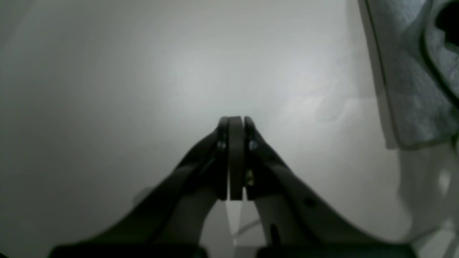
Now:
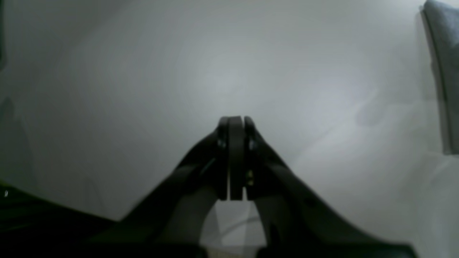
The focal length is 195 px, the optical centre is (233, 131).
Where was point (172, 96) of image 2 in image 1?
[86, 126]
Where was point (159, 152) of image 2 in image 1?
[81, 194]
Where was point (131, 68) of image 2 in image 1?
[33, 97]
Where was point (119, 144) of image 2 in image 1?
[35, 190]
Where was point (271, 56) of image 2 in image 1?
[193, 64]
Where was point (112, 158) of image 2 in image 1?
[29, 209]
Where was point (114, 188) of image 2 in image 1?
[38, 242]
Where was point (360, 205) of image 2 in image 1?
hidden
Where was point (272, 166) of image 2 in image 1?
on the gripper
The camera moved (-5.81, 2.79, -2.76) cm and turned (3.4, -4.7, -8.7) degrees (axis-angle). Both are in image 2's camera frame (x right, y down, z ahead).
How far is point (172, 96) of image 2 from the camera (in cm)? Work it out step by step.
Same point in image 1: (86, 126)
Lens distortion: small
Corrected for the turn = (86, 126) rotated by (-3.4, 4.7, 8.7) degrees = (111, 118)
Shift in x = 111 - 172 = -61 px
Pixels from centre = 111 - 233 = -122 px
Depth = (focal length × move right - pixels from centre × move ahead) / shift = (195 × (-5.81) - (-122) × (-2.76)) / (-61) = (-1132.95 - 336.72) / (-61) = -1469.67 / (-61) = 24.1 cm
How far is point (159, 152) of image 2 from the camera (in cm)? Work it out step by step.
Same point in image 1: (81, 194)
Lens distortion: small
Corrected for the turn = (81, 194) rotated by (-3.4, 4.7, 8.7) degrees = (95, 181)
Shift in x = 95 - 159 = -64 px
Pixels from centre = 95 - 233 = -138 px
Depth = (focal length × move right - pixels from centre × move ahead) / shift = (195 × (-5.81) - (-138) × (-2.76)) / (-64) = (-1132.95 - 380.88) / (-64) = -1513.83 / (-64) = 23.7 cm
